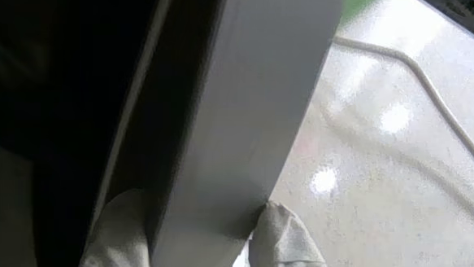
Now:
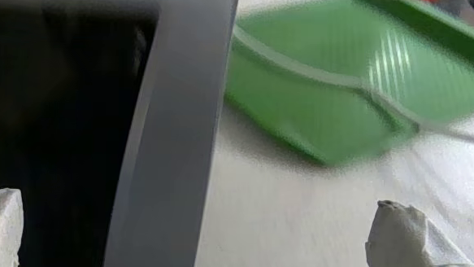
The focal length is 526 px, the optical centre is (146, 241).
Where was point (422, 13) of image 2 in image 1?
out of view
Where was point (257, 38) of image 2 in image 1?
out of view
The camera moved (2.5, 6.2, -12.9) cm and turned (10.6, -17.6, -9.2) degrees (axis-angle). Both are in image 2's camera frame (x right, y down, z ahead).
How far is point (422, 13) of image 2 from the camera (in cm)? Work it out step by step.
Same point in image 1: out of view, so can't triangulate
Estimated depth ~ 74.6 cm
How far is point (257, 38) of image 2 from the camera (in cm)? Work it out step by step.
Same point in image 1: out of view, so can't triangulate
Estimated depth ~ 69.3 cm
